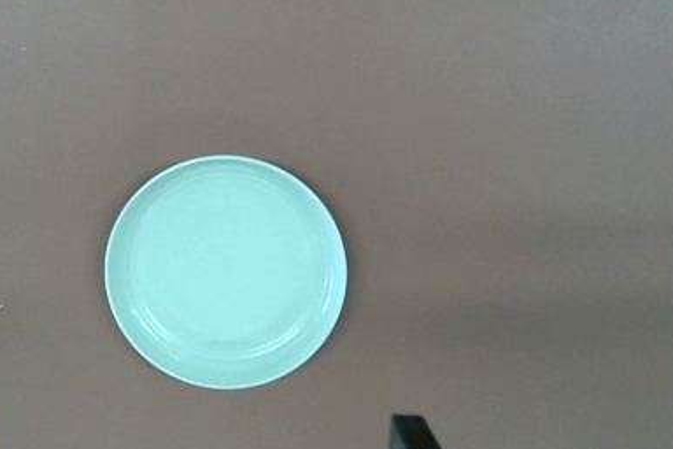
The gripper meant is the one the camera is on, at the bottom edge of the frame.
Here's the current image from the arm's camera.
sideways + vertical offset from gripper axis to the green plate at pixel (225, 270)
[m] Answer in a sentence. In the gripper's frame, pointing the fingers straight at the green plate at pixel (225, 270) calls for a shift of 0.001 m right and 0.061 m down.
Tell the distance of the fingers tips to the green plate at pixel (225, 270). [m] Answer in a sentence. Measured at the fingertips, my distance to the green plate is 0.410 m.
